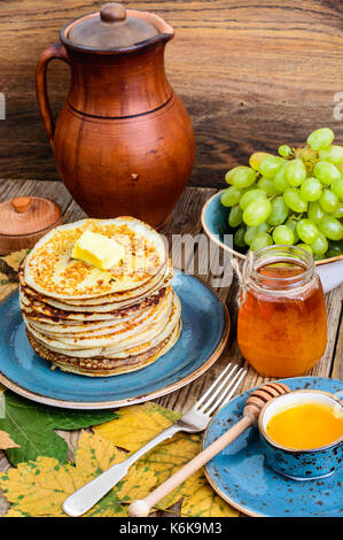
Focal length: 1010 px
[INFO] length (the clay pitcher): 20.1 centimeters
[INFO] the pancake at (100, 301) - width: 13.1 centimeters
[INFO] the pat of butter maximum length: 4.1 centimeters
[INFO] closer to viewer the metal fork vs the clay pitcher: the metal fork
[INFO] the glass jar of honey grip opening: 6.9 centimeters
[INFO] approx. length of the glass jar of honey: 10.5 centimeters
